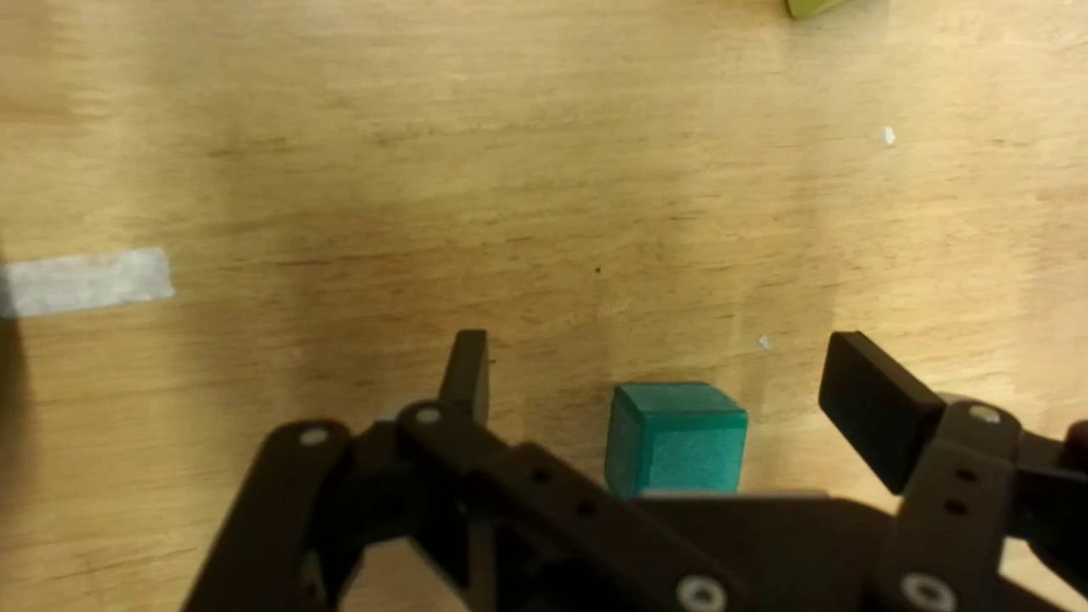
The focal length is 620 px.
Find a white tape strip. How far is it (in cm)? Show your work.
Pixel: (89, 281)
Opposite edges: (81, 255), (88, 309)
Span in pixels = √((88 − 81)² + (309 − 255)²) = 54 px
Real span ≈ 1.3 cm
Depth = focal length × real span ÷ span in pixels = 620 × 1.3 ÷ 54 = 14.9 cm
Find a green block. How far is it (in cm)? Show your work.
Pixel: (694, 450)
Opposite edges: (607, 441), (746, 439)
Span in pixels = √((746 − 607)² + (441 − 439)²) = 139 px
Real span ≈ 4.0 cm
Depth = focal length × real span ÷ span in pixels = 620 × 4.0 ÷ 139 = 17.8 cm
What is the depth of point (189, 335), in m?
0.158
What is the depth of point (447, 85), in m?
0.157
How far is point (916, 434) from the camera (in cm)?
12.5
